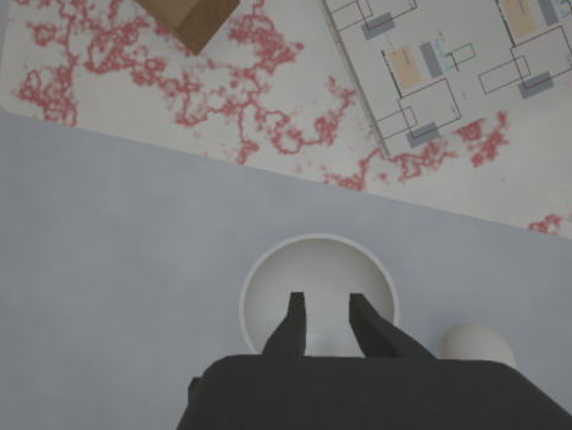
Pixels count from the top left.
How far away does pixel column 548, row 70 sit from the point where this was shot?
(A) 80 mm
(B) 166 mm
B
distance from camera to the block at column 183, row 3?
(A) 338 mm
(B) 740 mm
(C) 155 mm
(D) 1619 mm
C
Camera-to-bowl at column 322, row 290 range?
(A) 198 mm
(B) 315 mm
(C) 124 mm
(D) 502 mm
A
The ball at column 475, row 345: less than 120 mm from camera?
(A) Yes
(B) No
B
How do pixel column 81, row 229 and pixel column 433, row 104 compare, which is closer to the camera?
(A) pixel column 81, row 229
(B) pixel column 433, row 104
B
For this image, determine the depth of pixel column 260, row 1.
(A) 108 mm
(B) 185 mm
B
Depth to pixel column 370, row 230, please.
(A) 52 mm
(B) 26 mm
(C) 101 mm
(D) 196 mm
D
depth from camera for pixel column 205, row 36
(A) 181 mm
(B) 297 mm
A
